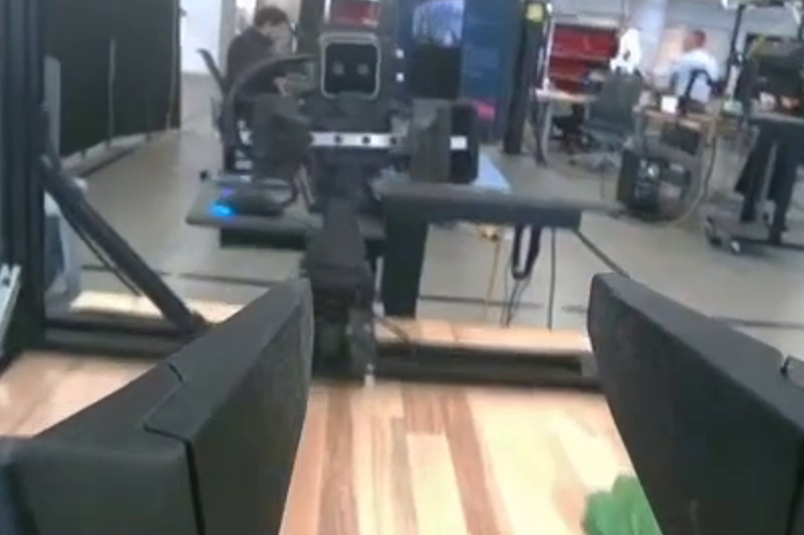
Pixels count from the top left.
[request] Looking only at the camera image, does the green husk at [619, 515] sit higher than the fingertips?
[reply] no
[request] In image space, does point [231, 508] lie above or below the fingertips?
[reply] below
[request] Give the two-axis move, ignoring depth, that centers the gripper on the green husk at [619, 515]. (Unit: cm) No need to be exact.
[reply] right: 13 / down: 27
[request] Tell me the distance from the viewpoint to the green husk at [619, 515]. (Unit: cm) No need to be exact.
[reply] 40
